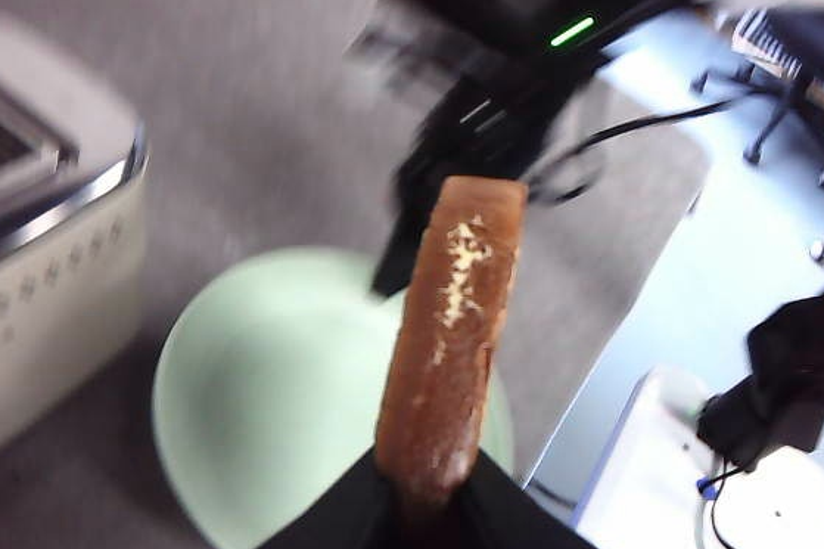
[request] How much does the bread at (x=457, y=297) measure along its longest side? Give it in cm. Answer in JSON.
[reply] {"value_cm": 5.9}
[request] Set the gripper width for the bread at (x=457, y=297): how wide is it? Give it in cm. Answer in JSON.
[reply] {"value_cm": 1.5}
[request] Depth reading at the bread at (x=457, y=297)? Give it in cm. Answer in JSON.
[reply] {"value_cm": 10.6}
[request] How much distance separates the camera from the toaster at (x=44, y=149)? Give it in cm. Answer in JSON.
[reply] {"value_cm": 31.9}
